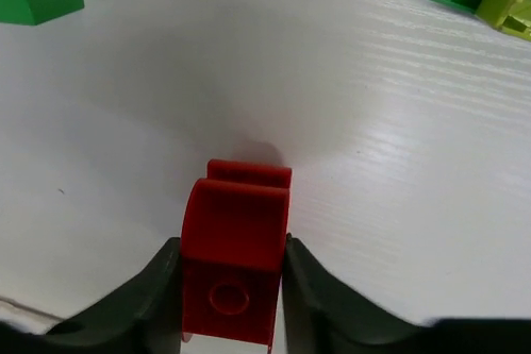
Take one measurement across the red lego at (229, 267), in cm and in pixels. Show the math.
Real span ≈ 6.2 cm
Edge pixels: (221, 336), (242, 163)
Span in pixels = √((242 - 221)² + (336 - 163)²) = 174 px
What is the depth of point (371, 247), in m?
0.189
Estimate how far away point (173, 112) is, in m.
0.172
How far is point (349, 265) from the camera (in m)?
0.197
